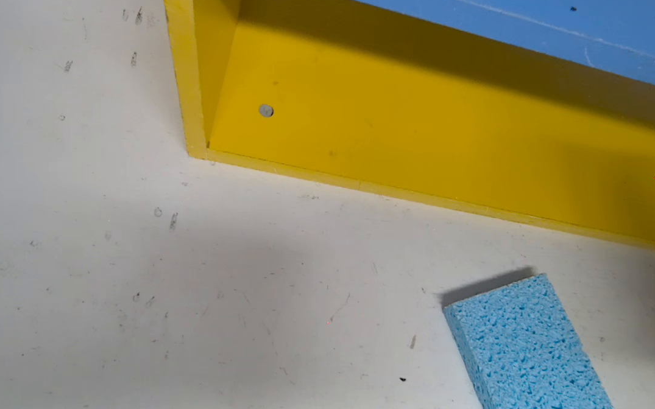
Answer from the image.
What's the range from the camera to pixel (69, 303)? [centimetres] Answer in JSON.
Answer: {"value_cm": 21.5}
Does the camera see pixel (322, 95) at a greater distance than pixel (387, 378)? Answer in JSON.
Answer: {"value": true}
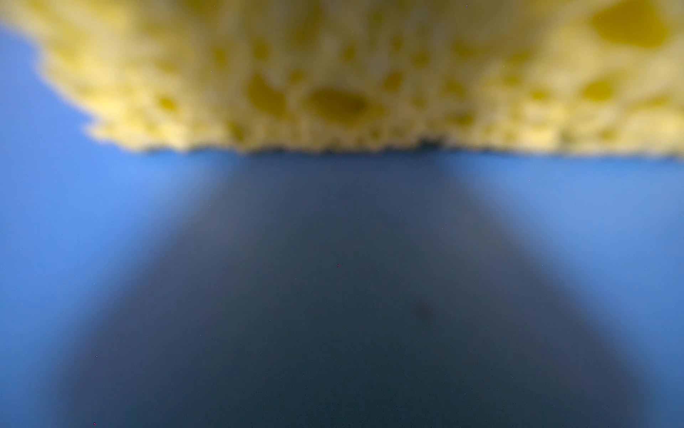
What's the range from the camera to pixel (456, 411)? [centimetres] Answer in JSON.
Answer: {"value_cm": 5.6}
Does the camera see pixel (400, 154) at a greater distance than pixel (222, 351)? Answer in JSON.
Answer: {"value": true}
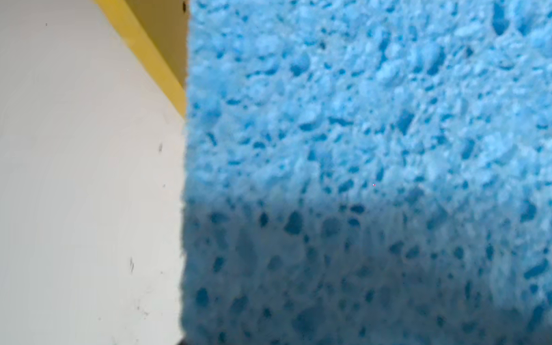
What's the range from the camera to pixel (141, 208)? [centimetres] Answer in JSON.
Answer: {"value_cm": 51.0}
Does the camera see pixel (96, 330) at a greater distance than pixel (37, 50)? Answer in JSON.
Answer: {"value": false}
